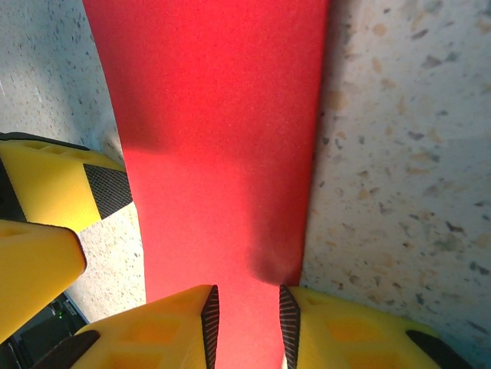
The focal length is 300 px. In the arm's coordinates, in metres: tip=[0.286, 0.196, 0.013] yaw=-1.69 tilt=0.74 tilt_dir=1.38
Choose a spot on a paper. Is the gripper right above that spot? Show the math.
Paper: pixel (223, 138)
Where the gripper would land: (265, 287)
Gap right in the image ~ -0.015 m
Gap up in the image ~ 0.048 m
Image right, in the arm's axes = (cos(yaw), sin(yaw)) = (cos(-1.69), sin(-1.69)) = (-0.119, -0.993)
Image up, in the arm's axes = (-sin(yaw), cos(yaw)) = (0.993, -0.119)
Move = gap right * image right + gap up * image up = -0.015 * (-0.119, -0.993) + 0.048 * (0.993, -0.119) = (0.049, 0.009) m
Goal = tip + move = (0.286, 0.196) + (0.049, 0.009) = (0.335, 0.205) m
Length of the move = sqrt(0.049**2 + 0.009**2) = 0.050 m
Lined up (within 0.02 m)? 0.050 >= 0.02, so no
